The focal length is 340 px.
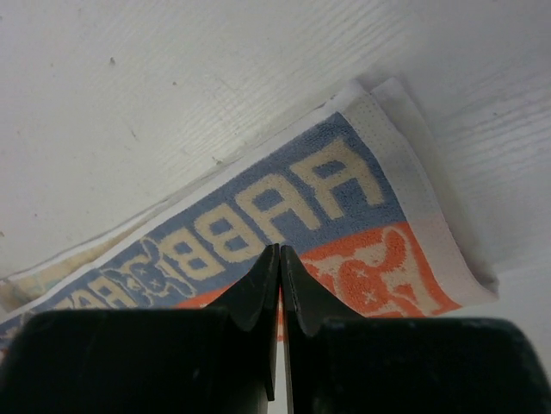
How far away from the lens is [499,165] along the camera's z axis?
152mm

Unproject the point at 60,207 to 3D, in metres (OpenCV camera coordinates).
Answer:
(-0.179, -0.004, 0.271)

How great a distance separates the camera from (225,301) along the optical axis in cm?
8.4

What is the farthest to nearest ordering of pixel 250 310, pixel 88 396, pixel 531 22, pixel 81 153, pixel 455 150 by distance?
pixel 81 153 → pixel 455 150 → pixel 531 22 → pixel 250 310 → pixel 88 396

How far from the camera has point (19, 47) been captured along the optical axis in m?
0.207

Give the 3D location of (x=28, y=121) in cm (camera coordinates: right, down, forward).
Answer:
(-17.8, -6.4, 23.5)

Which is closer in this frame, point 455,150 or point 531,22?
point 531,22

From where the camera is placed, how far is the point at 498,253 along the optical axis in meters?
0.172

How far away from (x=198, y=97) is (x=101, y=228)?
0.485 ft

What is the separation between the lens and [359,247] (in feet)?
0.606

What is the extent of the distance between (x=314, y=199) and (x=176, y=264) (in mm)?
123

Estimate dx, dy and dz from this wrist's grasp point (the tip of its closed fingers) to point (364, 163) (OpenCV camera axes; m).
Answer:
(0.042, -0.042, 0.018)

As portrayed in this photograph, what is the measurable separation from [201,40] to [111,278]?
216 mm

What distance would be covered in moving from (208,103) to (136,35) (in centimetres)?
5.1

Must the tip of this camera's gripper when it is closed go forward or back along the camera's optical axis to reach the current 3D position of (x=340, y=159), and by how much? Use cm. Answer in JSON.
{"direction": "forward", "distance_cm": 2.0}

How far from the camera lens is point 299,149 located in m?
0.174

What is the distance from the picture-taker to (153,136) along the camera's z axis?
0.206 m

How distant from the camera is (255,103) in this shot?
17.5 centimetres

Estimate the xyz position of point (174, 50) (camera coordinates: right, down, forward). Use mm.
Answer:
(-56, -84, 175)

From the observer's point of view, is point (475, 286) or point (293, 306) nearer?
point (293, 306)

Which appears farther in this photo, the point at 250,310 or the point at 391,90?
the point at 391,90

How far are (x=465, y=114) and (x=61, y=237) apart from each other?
1.029 feet

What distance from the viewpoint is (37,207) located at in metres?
0.282

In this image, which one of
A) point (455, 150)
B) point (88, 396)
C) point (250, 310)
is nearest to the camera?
point (88, 396)

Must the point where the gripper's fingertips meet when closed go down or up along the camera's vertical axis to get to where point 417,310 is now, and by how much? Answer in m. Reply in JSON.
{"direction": "down", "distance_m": 0.038}

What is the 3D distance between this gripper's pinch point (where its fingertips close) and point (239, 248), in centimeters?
7.6

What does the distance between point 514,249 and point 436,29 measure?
11.2 cm
